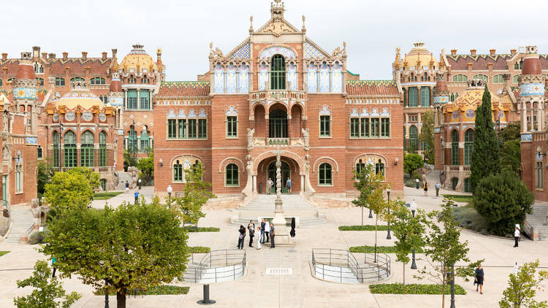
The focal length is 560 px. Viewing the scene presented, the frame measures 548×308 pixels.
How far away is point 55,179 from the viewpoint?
125ft

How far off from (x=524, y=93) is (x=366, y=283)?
36.3m

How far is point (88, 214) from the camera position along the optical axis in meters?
17.9

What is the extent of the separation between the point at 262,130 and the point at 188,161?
25.1 feet

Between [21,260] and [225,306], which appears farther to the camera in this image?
[21,260]

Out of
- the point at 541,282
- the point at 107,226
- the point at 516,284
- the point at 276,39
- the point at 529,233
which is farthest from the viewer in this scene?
the point at 276,39

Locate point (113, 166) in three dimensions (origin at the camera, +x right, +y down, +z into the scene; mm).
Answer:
(-19688, 1480, 68375)

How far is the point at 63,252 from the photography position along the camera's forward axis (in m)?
17.6

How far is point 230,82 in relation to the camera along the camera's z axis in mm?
49719

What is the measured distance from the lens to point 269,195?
46406 mm

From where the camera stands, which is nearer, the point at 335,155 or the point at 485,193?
the point at 485,193

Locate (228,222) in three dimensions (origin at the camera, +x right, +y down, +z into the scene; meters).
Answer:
(-3.28, 4.91, 40.03)

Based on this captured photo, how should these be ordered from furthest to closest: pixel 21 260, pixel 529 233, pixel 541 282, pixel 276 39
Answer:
1. pixel 276 39
2. pixel 529 233
3. pixel 21 260
4. pixel 541 282

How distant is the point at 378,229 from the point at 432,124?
4563 cm

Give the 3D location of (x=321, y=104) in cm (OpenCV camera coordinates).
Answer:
(429, -449, 4994)

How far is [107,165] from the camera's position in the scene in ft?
222

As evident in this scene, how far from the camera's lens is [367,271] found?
83.0 feet

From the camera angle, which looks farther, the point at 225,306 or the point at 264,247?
the point at 264,247

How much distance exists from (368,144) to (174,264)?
35961mm

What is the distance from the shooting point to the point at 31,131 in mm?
50500

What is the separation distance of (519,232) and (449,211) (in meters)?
14.2

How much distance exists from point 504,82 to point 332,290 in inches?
2448

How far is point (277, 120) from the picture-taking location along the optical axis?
50.4 meters
